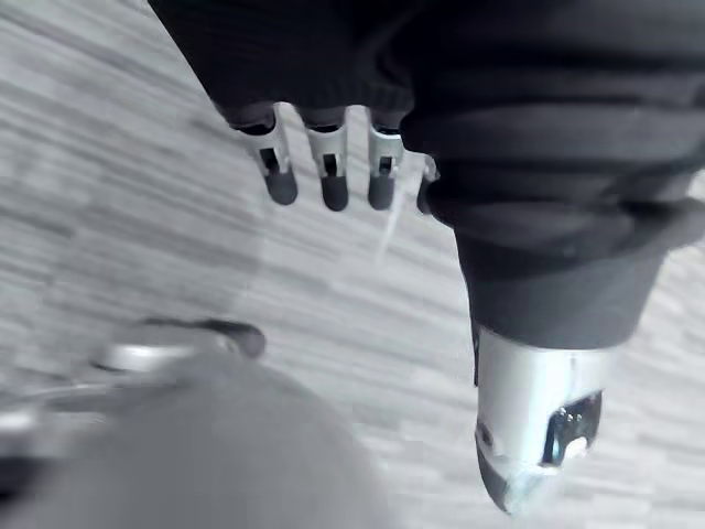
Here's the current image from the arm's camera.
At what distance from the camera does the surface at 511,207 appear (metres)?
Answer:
Looking through the camera, the surface at 511,207 is about 0.061 m away.
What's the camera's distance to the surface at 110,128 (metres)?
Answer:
The z-distance from the camera to the surface at 110,128 is 0.442 m.
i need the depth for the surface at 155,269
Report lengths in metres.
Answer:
In camera coordinates, the surface at 155,269 has a depth of 0.455 m.
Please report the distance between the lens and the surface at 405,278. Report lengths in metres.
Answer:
The image puts the surface at 405,278 at a depth of 0.579 m.
